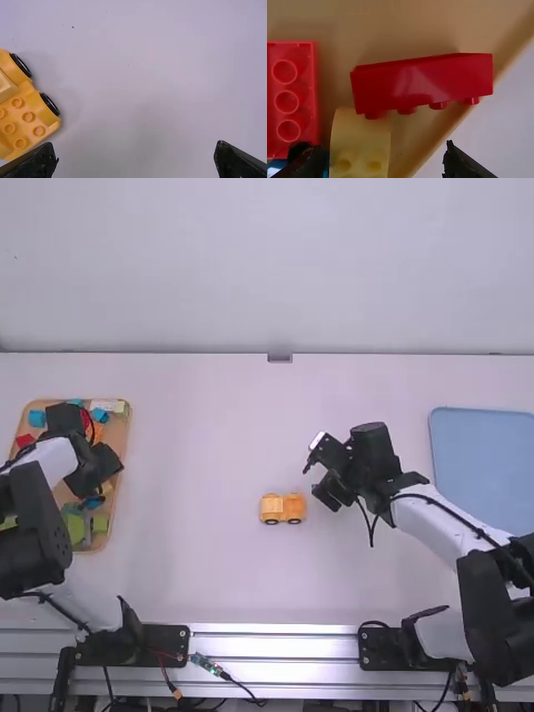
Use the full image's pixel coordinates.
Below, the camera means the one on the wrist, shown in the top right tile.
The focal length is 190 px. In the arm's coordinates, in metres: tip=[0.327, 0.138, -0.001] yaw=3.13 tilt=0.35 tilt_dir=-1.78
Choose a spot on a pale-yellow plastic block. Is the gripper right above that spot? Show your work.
Pale-yellow plastic block: at (360, 145)
Going straight down, the gripper lands at: (382, 151)
Gap right in the image ≈ -0.011 m
Gap up in the image ≈ 0.003 m
Image right, in the arm's axes = (cos(yaw), sin(yaw)) = (cos(3.13), sin(3.13)) = (-1.000, 0.012)
Image up, in the arm's axes = (-sin(yaw), cos(yaw)) = (-0.012, -1.000)
Move = gap right × image right + gap up × image up = -0.011 × (-1.000, 0.012) + 0.003 × (-0.012, -1.000) = (0.011, -0.003) m
New position = tip + move = (0.327, 0.138) + (0.011, -0.003) = (0.338, 0.135) m
Distance to move = √(0.011² + (-0.003)²) = 0.011 m
Lined up (within 0.02 m)? 0.011 < 0.02, so yes
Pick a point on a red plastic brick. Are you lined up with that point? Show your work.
Red plastic brick: at (424, 81)
Going straight down, the gripper lands at: (382, 151)
Gap right in the image ≈ 0.019 m
Gap up in the image ≈ 0.037 m
Image right, in the arm's axes = (cos(yaw), sin(yaw)) = (cos(3.13), sin(3.13)) = (-1.000, 0.012)
Image up, in the arm's axes = (-sin(yaw), cos(yaw)) = (-0.012, -1.000)
Move = gap right × image right + gap up × image up = 0.019 × (-1.000, 0.012) + 0.037 × (-0.012, -1.000) = (-0.019, -0.037) m
New position = tip + move = (0.327, 0.138) + (-0.019, -0.037) = (0.308, 0.101) m
Distance to move = √((-0.019)² + (-0.037)²) = 0.042 m
Lined up (within 0.02 m)? 0.042 ≥ 0.02, so no
